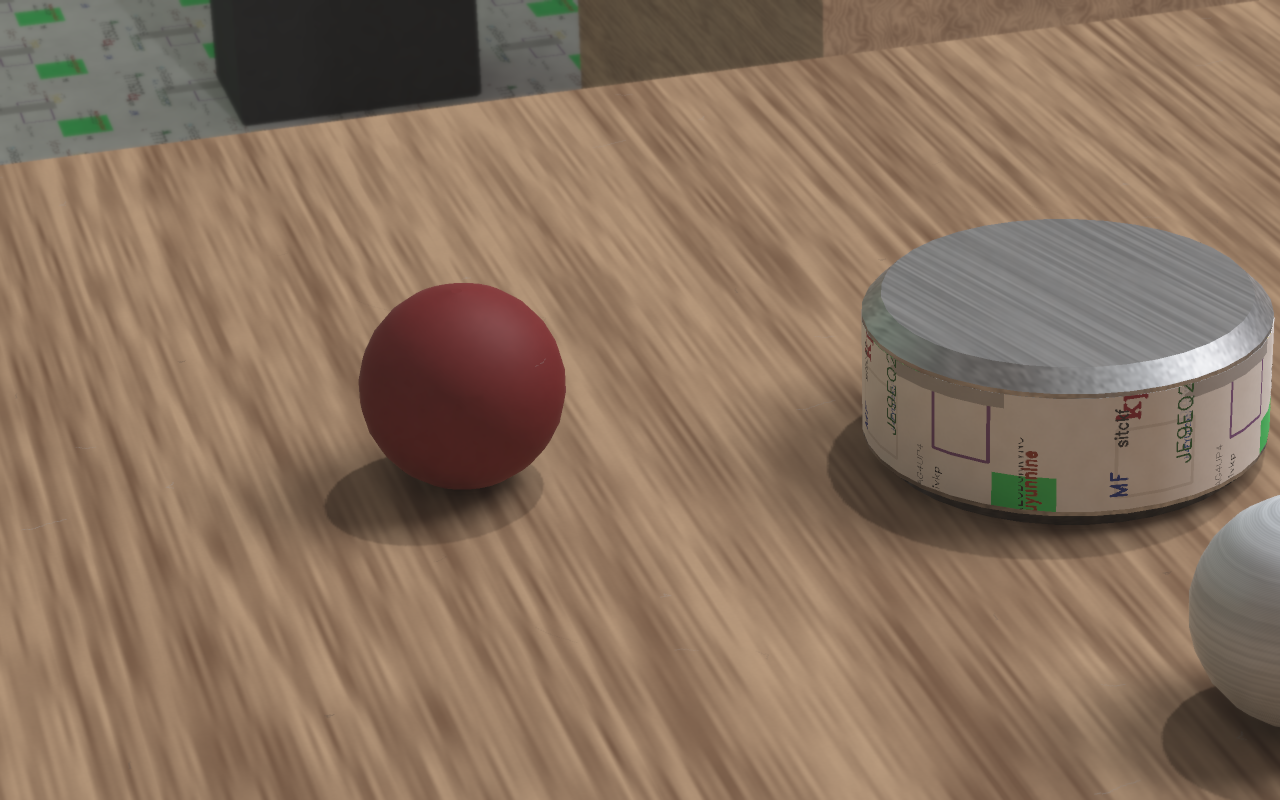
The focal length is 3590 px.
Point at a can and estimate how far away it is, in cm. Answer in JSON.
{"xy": [1066, 370], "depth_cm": 70.9}
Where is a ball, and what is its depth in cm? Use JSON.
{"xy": [462, 386], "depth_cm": 72.2}
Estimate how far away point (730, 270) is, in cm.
84.8
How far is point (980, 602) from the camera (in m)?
0.696
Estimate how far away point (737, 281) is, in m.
0.842
